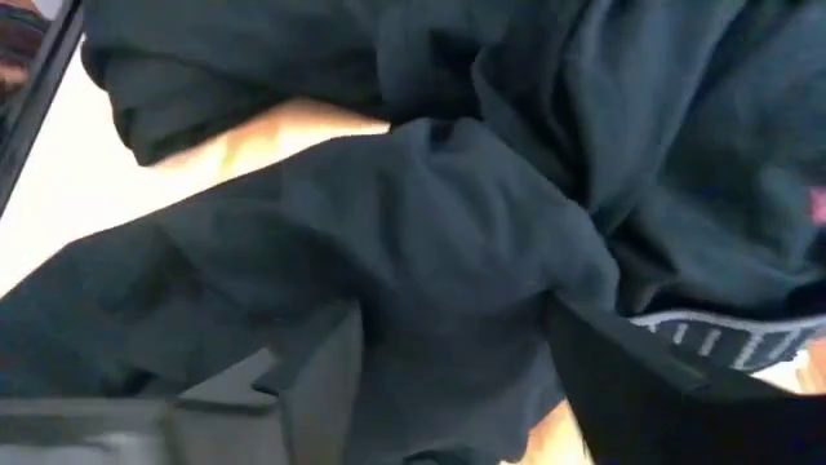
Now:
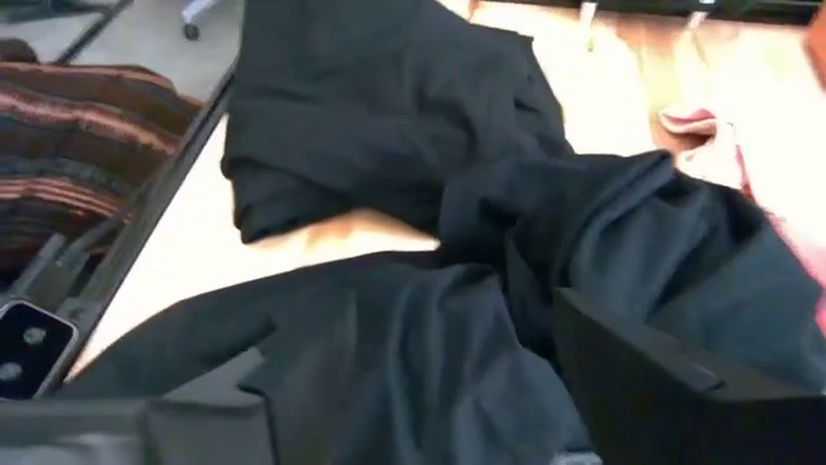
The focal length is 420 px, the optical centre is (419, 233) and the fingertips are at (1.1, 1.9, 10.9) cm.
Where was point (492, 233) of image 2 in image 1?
[451, 81]
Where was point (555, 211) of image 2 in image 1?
[534, 18]
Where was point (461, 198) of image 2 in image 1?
[402, 37]
